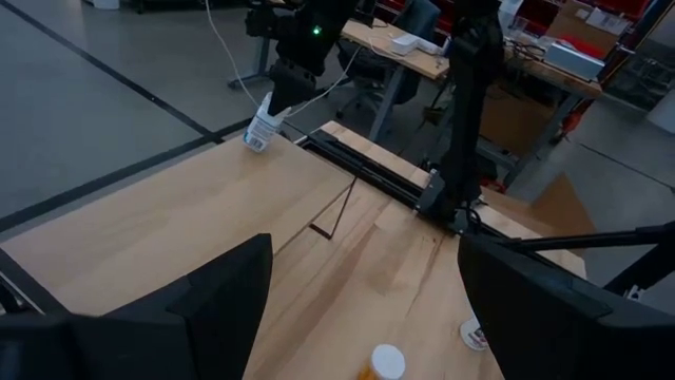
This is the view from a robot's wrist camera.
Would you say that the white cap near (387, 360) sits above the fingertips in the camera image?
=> No.
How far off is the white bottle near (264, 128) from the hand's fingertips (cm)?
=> Around 43.0 cm.
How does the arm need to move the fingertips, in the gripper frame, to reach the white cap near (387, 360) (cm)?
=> Right by 5.0 cm, down by 29.3 cm and forward by 23.8 cm.
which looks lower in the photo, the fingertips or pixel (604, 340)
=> Pixel (604, 340).
